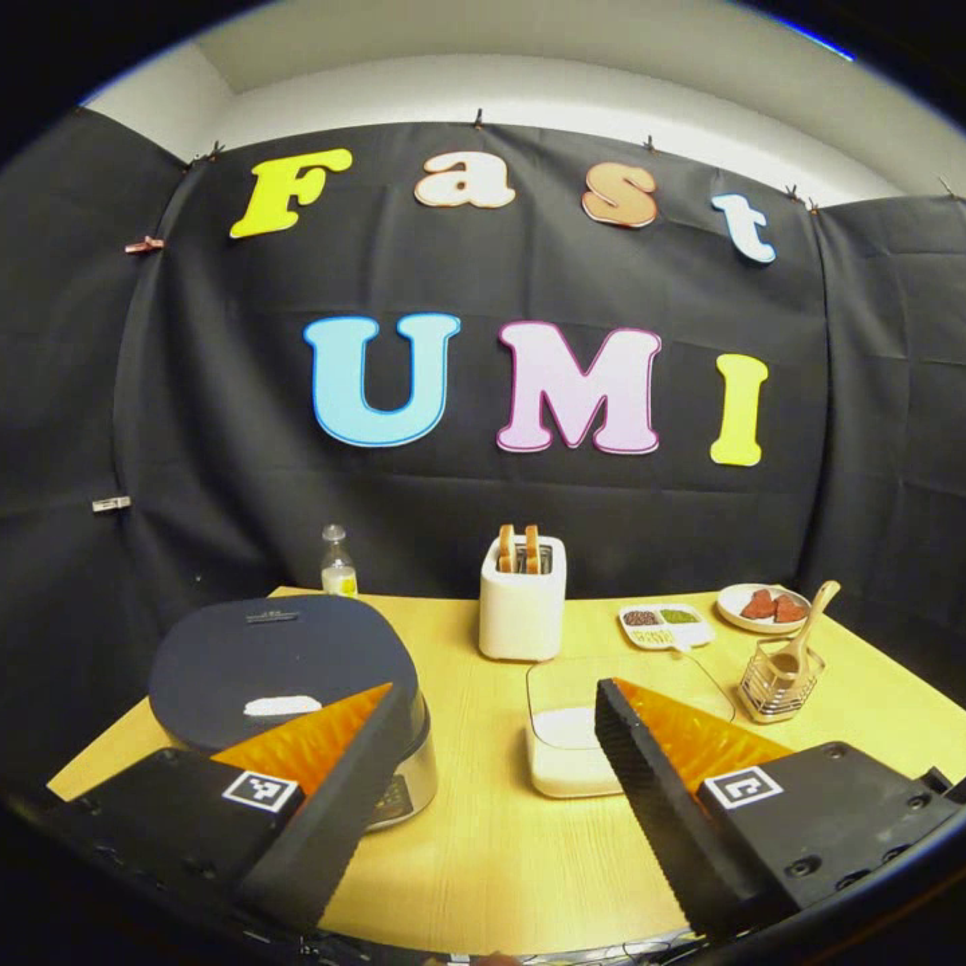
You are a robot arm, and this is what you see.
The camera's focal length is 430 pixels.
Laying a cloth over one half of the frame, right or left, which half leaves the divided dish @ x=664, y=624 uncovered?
left
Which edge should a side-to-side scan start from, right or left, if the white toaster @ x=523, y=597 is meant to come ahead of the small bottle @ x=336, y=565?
right
